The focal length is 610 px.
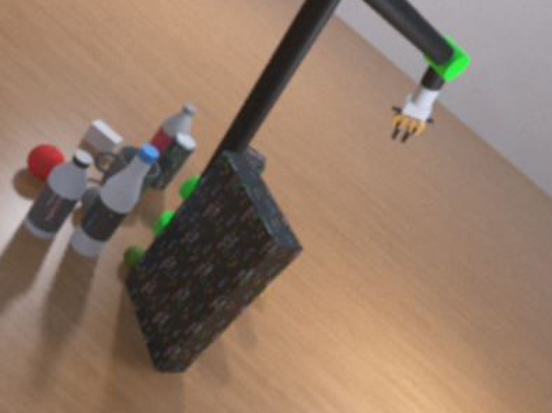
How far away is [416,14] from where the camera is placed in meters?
1.089

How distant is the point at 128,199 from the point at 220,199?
17.5cm

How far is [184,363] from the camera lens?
3.161 feet

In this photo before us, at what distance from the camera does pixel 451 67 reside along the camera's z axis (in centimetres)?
127.5

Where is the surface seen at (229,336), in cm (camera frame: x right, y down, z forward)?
(-8.8, 24.4, 113.0)

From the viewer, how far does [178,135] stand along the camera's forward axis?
1.277 m

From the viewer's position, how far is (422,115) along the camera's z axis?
4.602ft

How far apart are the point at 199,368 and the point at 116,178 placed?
0.351 metres

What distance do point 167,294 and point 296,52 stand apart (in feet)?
1.430

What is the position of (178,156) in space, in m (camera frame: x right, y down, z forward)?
(-0.206, -0.107, 1.275)

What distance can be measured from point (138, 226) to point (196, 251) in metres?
0.308

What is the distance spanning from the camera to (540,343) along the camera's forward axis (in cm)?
216.5

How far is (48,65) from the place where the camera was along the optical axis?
55.67 inches

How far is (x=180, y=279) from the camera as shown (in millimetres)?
944

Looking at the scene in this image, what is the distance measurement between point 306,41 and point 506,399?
3.952 feet

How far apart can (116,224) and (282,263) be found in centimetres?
32.1

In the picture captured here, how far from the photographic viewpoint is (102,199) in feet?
3.222

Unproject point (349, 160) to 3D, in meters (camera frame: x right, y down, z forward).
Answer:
(0.271, -0.171, 2.300)
